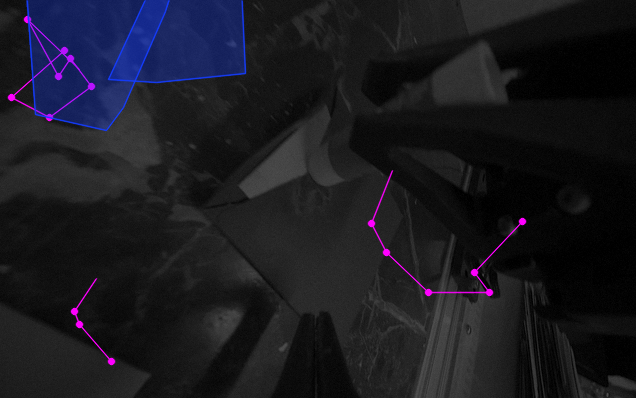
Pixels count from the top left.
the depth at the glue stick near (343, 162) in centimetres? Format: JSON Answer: {"value_cm": 10.5}
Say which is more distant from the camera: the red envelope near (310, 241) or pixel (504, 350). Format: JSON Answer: {"value": "pixel (504, 350)"}
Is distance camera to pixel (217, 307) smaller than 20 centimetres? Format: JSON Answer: {"value": true}
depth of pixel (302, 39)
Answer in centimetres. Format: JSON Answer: {"value_cm": 13.1}
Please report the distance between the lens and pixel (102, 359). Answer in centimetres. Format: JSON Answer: {"value_cm": 6.9}
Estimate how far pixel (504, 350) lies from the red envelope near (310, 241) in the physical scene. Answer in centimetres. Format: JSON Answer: {"value_cm": 45.4}
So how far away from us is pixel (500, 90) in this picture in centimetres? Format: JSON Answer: {"value_cm": 6.6}
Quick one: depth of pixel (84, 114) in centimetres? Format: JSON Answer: {"value_cm": 7.1}
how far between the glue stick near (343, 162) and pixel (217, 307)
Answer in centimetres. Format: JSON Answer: {"value_cm": 8.1}
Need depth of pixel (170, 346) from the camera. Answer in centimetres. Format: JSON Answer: {"value_cm": 8.1}
